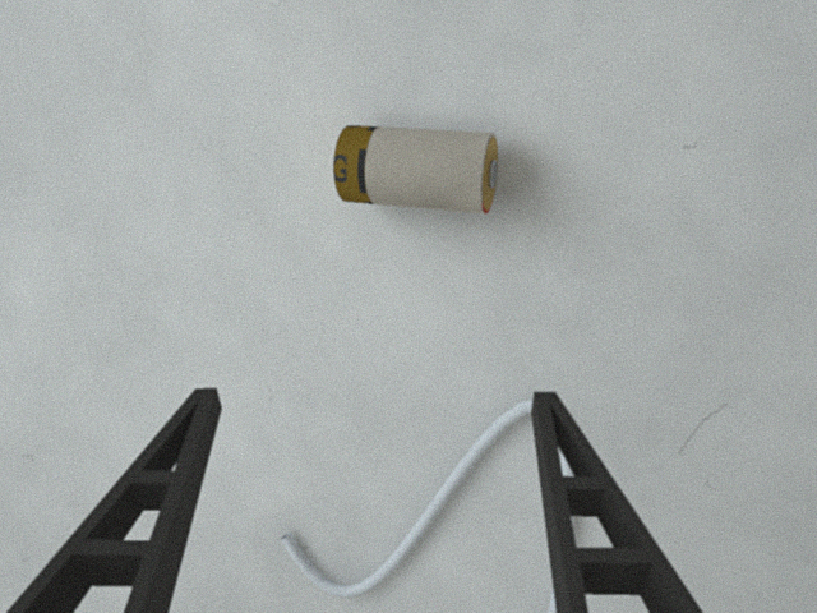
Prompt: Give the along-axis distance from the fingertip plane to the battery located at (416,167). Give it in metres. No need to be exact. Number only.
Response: 0.10

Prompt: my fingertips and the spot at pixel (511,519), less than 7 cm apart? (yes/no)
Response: No

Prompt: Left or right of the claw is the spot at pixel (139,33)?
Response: left

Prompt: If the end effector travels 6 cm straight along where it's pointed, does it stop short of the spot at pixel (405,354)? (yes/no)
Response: Yes

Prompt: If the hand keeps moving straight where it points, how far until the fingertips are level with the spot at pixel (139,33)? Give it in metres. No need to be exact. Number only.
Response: 0.17

